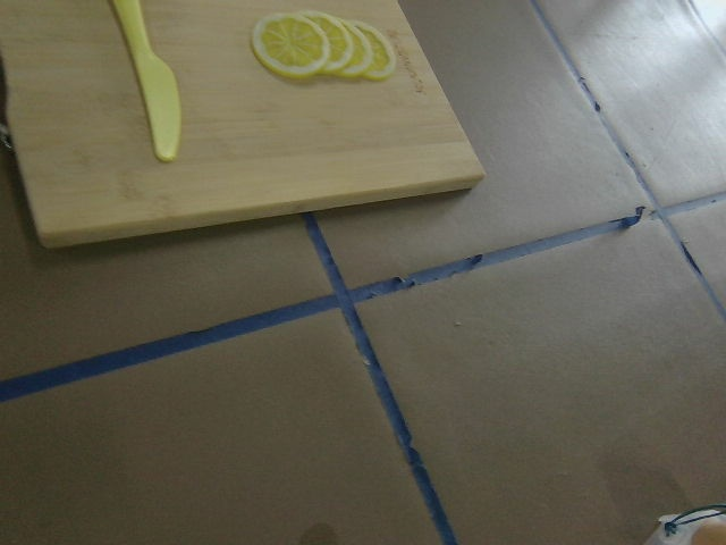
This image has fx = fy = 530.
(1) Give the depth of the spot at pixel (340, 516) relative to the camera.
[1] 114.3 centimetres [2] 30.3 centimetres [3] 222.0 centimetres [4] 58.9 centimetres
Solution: [2]
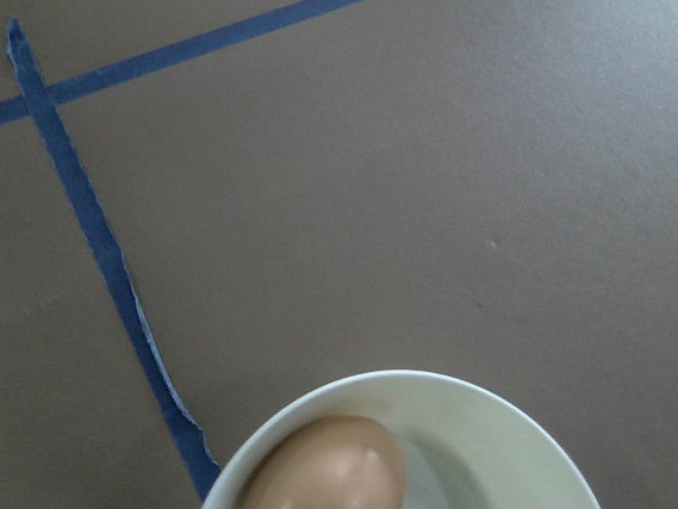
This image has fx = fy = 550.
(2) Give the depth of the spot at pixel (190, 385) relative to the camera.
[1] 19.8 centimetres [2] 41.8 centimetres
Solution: [1]
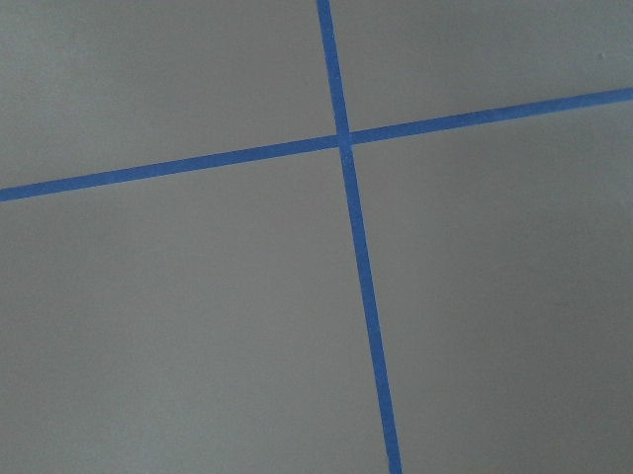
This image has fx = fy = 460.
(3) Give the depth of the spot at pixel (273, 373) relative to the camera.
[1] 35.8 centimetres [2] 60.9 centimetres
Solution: [1]
